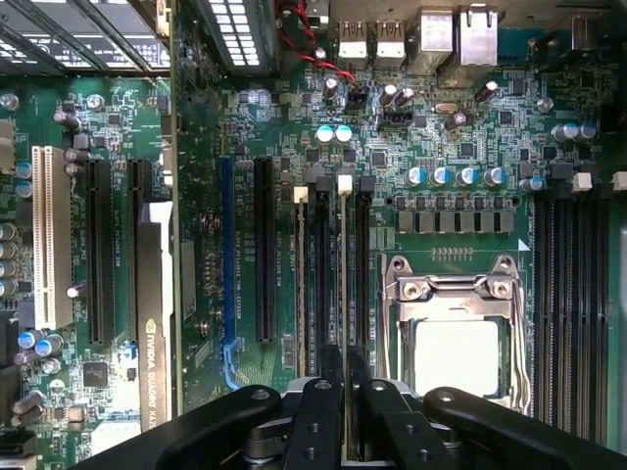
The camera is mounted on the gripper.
What's the range from the camera to the surface at (223,328)? No need to be exact. -> About 18 centimeters from the camera.
What depth does the camera see the empty CPU socket at (457,327) at? No need to be exact. -> Estimated at 19 centimeters.
how far away is the white latch at (343,182) from the camera in this shot
No need to be exact. -> Its depth is about 17 centimeters.
Give me the range from the camera to the surface at (583,302). No need to be exact. -> Looks like 20 centimeters.
Of the surface at (90,32) and the surface at (359,49), which is a longer way from the camera? -> That's the surface at (359,49).
